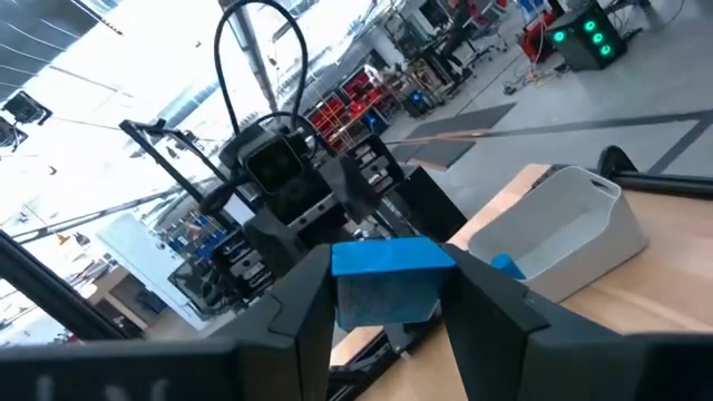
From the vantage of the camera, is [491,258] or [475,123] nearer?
[491,258]

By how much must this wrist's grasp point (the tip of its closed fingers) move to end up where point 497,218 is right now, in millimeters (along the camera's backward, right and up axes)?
(-432, 206, -15)

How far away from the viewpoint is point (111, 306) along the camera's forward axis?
4.36 m

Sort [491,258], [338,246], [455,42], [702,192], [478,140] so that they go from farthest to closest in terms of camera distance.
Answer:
[455,42]
[478,140]
[491,258]
[702,192]
[338,246]

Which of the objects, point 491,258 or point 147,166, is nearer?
point 491,258

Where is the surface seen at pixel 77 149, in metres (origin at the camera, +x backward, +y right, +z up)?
(-3.722, -2.913, 0.492)

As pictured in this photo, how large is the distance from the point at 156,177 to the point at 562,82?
4515 millimetres

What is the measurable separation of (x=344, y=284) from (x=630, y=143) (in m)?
2.38

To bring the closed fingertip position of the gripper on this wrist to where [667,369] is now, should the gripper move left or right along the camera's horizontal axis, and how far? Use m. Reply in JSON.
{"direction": "right", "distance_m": 0.021}

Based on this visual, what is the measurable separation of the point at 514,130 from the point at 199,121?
3.57 meters

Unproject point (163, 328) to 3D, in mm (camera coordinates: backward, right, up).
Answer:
(-4512, -2432, -1668)

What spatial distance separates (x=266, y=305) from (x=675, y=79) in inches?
111.97

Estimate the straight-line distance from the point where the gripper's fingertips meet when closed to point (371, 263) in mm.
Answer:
22

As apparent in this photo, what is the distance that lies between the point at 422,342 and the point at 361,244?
1.783 ft

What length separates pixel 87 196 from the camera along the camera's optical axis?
391.6 centimetres

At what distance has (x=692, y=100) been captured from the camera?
1.83 m

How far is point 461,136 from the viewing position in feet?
13.02

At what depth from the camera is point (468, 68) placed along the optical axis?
546.2 cm

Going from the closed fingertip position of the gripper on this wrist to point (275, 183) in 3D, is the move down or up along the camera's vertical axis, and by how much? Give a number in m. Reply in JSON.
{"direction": "up", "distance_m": 0.031}

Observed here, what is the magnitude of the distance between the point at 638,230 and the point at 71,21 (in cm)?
297.0

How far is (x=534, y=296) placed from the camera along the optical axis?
0.07 meters

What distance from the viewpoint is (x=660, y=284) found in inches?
14.88

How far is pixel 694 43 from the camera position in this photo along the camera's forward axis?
7.255ft

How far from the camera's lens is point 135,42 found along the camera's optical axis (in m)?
3.04

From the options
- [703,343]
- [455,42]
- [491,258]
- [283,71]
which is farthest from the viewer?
[455,42]

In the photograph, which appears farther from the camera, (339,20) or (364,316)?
(339,20)

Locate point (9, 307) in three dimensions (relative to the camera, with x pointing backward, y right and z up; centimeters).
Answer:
(-374.9, -364.7, -117.8)
